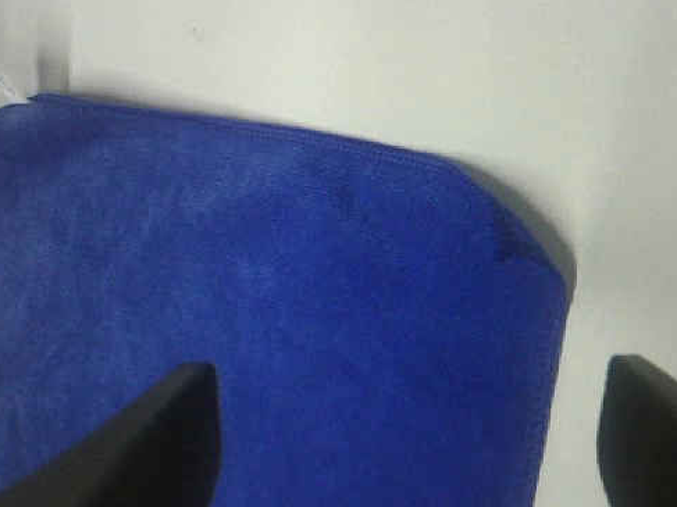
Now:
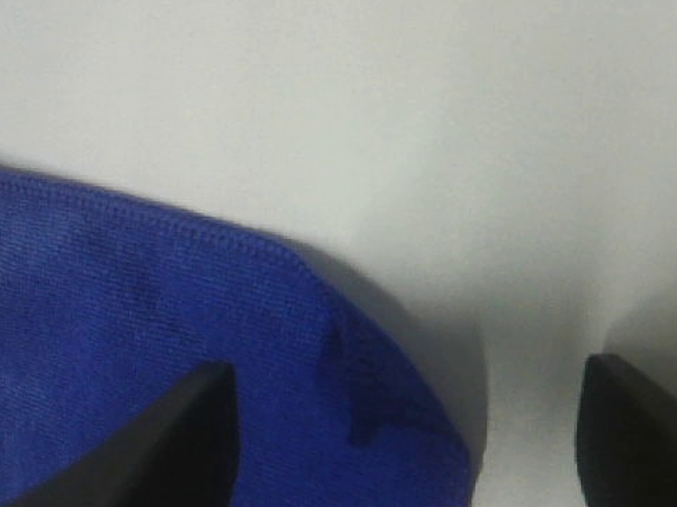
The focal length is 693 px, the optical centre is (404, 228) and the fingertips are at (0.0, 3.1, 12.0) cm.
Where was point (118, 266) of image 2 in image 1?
[328, 180]
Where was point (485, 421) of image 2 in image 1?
[571, 256]
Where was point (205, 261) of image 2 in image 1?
[387, 173]
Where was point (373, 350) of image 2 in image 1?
[502, 220]
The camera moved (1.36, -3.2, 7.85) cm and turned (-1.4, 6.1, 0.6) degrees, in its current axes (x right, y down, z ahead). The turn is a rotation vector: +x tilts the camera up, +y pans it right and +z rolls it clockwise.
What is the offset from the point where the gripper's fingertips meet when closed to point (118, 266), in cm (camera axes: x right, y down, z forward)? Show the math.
Match in image 1: (328, 180)
Lens distortion: small
Corrected for the turn = (328, 180) rotated by (1.4, -6.1, -0.6) degrees = (251, 163)
Shift in x = 251 - 118 = 133 px
Pixels from centre = 251 - 404 = -153 px
Depth = (focal length * move right - pixels from centre * move ahead) / shift = (693 * 1.36 - (-153) * 7.85) / 133 = (942.48 - (-1201.05)) / 133 = 2143.53 / 133 = 16.1 cm
Right of the camera = (x - centre x) * depth / focal length = (118 - 404) * 16.1 / 693 = -6.6 cm
Down from the camera = (y - centre y) * depth / focal length = (266 - 228) * 16.1 / 693 = 0.9 cm
From the fingertips = (right, down, depth) - fingertips = (-6.6, 0.9, 16.1) - (0.0, 3.1, 12.0) = (-6.6, -2.2, 4.1) cm
Is that point where the fingertips would close? no
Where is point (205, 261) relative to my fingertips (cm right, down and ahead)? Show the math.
Match in image 1: (387, 173)
Lens distortion: small
Corrected for the turn = (387, 173) rotated by (1.4, -6.1, -0.6) degrees = (312, 156)
Shift in x = 312 - 205 = 107 px
Pixels from centre = 312 - 404 = -92 px
Depth = (focal length * move right - pixels from centre * move ahead) / shift = (693 * 1.36 - (-92) * 7.85) / 107 = (942.48 - (-722.2)) / 107 = 1664.68 / 107 = 15.6 cm
Right of the camera = (x - centre x) * depth / focal length = (205 - 404) * 15.6 / 693 = -4.5 cm
Down from the camera = (y - centre y) * depth / focal length = (261 - 228) * 15.6 / 693 = 0.7 cm
From the fingertips = (right, down, depth) - fingertips = (-4.5, 0.7, 15.6) - (0.0, 3.1, 12.0) = (-4.5, -2.4, 3.6) cm
Is that point where the fingertips would close? no
